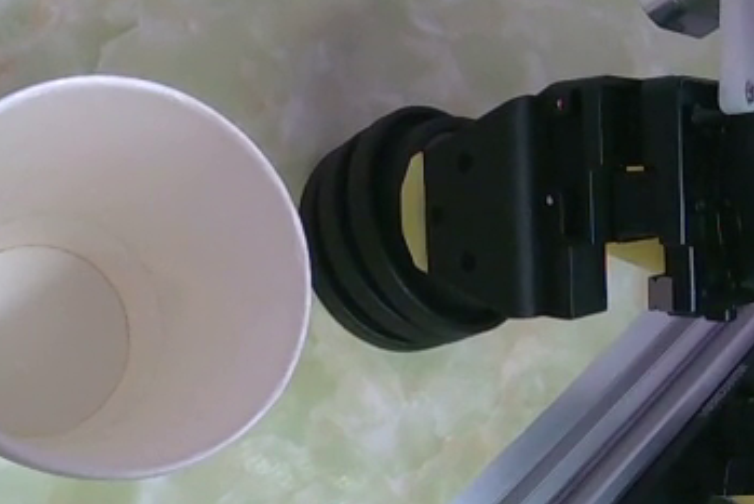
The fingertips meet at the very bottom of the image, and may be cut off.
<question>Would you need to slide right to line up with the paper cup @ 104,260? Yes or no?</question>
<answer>no</answer>
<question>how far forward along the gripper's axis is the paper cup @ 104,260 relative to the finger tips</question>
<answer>165 millimeters</answer>
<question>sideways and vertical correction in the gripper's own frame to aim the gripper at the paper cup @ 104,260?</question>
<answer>left by 60 millimeters; down by 75 millimeters</answer>
